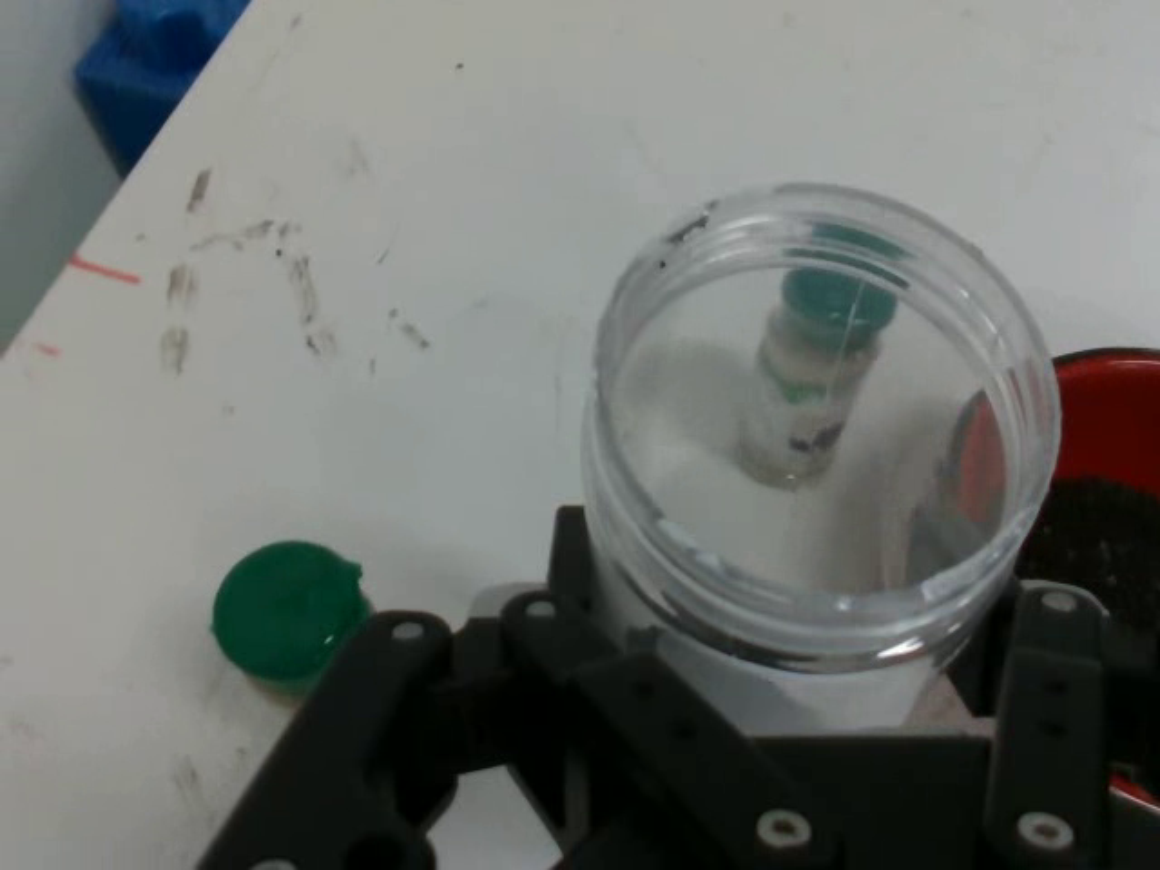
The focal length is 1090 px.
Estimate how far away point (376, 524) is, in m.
0.397
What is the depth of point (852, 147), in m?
0.486
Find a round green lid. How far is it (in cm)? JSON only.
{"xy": [287, 611], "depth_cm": 27.4}
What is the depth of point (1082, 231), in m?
0.464
